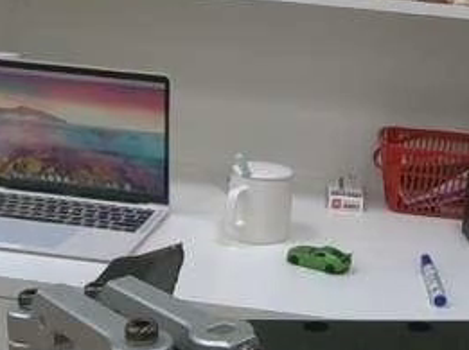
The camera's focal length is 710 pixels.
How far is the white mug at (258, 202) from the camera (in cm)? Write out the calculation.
True span ≈ 8.8 cm
Edges: (226, 200), (290, 205)
Apparent span = √((290 - 226)² + (205 - 200)²) = 64 px
Distance from the camera = focal length × true span / apparent span = 710 × 8.8 / 64 = 97.6 cm
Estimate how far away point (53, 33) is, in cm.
133.5
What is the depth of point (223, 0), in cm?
129.2
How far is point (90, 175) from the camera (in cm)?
103.6
